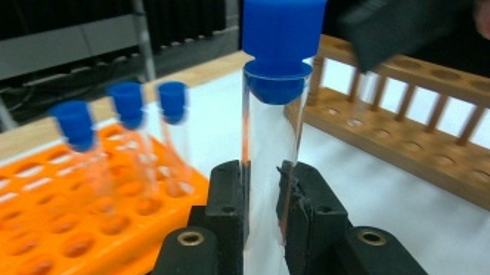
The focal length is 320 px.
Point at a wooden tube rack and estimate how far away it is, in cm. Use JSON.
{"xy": [474, 172], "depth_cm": 27.2}
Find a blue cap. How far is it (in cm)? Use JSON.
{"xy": [71, 114], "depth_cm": 13.9}
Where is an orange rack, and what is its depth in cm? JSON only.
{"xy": [2, 249], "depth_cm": 17.4}
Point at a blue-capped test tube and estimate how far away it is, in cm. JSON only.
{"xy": [124, 92], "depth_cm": 15.4}
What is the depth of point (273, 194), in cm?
7.4
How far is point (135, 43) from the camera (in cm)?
172.7
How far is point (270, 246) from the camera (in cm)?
8.7
